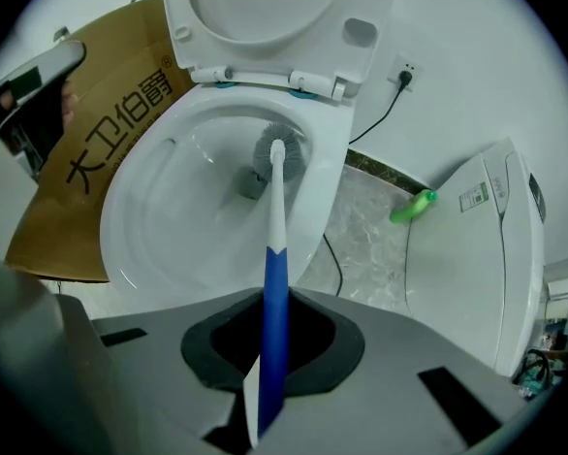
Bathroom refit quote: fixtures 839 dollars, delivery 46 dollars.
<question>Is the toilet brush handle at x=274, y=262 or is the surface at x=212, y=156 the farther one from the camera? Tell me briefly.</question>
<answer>It would be the surface at x=212, y=156.</answer>
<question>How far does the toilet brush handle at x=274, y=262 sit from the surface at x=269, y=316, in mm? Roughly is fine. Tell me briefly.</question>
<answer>Just about 38 millimetres.</answer>
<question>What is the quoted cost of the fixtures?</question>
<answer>839 dollars</answer>
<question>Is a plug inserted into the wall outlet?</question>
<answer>Yes, a black plug is.</answer>
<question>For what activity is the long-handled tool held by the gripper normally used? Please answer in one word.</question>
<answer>Cleaning</answer>
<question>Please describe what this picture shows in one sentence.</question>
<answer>A gripper holds a blue and white brush inside a white toilet bowl, with brown cardboard on the left and a white appliance on the right.</answer>
